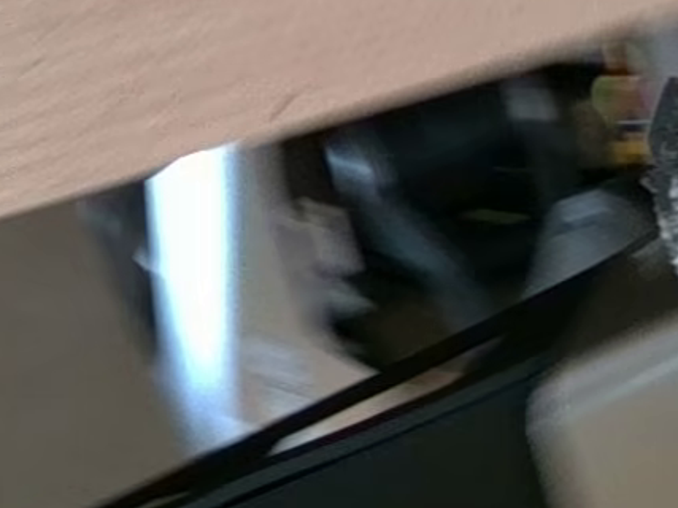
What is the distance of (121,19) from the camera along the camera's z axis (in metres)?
0.235

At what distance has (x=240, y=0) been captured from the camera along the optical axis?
0.244m

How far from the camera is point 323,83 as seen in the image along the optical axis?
25.8cm

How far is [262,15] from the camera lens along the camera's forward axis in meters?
0.247
